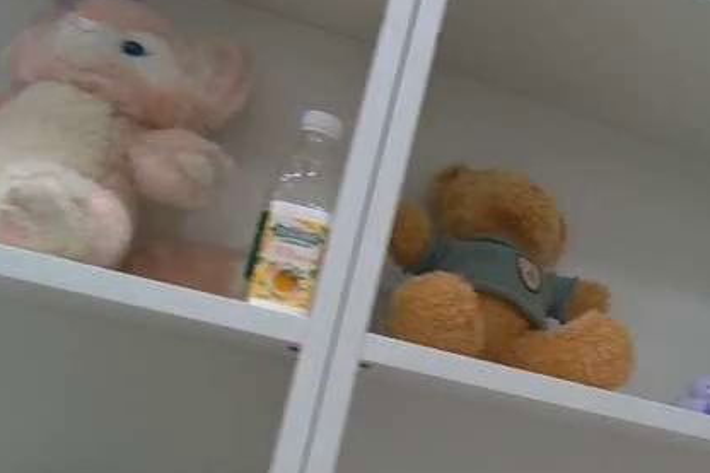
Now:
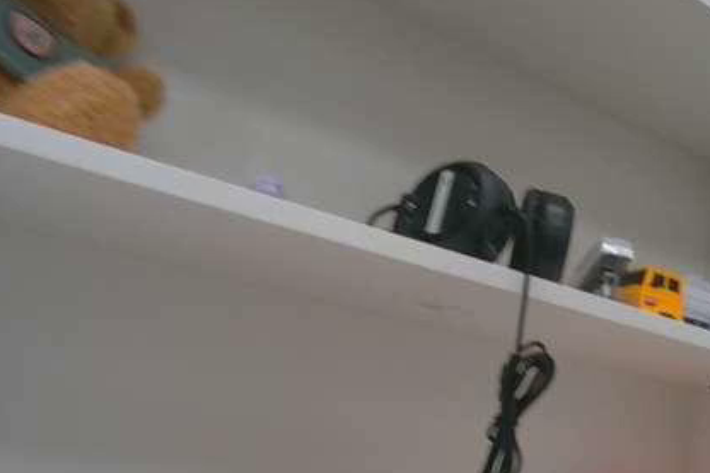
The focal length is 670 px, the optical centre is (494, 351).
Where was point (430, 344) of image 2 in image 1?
out of view
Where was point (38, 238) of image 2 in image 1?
[493, 414]
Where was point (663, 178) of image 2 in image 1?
out of view
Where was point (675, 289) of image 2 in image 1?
out of view
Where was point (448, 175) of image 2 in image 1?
out of view
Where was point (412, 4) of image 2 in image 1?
out of view
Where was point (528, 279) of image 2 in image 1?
out of view
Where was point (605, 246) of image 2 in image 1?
out of view
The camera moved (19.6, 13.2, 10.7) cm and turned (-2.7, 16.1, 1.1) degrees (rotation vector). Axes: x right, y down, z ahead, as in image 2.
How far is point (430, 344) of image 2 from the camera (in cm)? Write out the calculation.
Match in image 1: out of view, so can't triangulate
Estimated depth ≈ 75.2 cm
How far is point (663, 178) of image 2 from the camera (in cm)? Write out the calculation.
Match in image 1: out of view, so can't triangulate
Estimated depth ≈ 95.0 cm
